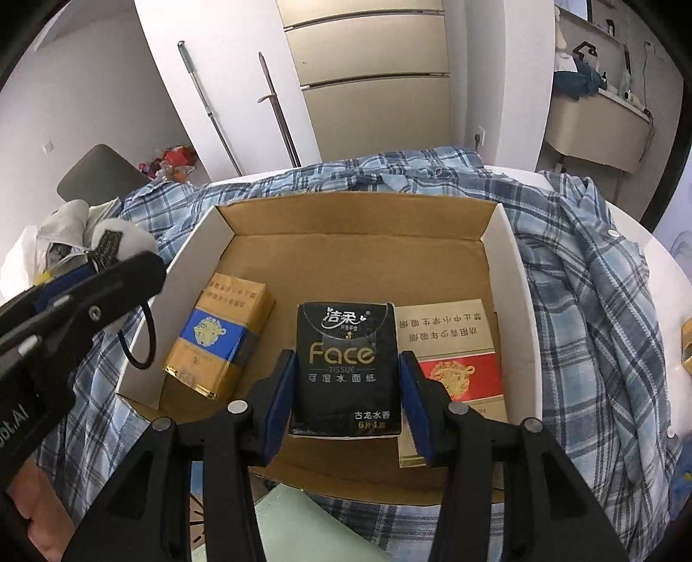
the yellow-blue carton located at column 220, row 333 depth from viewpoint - 6.3 in
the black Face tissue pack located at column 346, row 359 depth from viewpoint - 4.4 in
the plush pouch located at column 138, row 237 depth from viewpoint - 3.2 in
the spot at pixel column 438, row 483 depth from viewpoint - 4.1 in
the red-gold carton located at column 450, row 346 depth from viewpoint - 5.1 in
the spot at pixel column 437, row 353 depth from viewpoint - 5.0 in
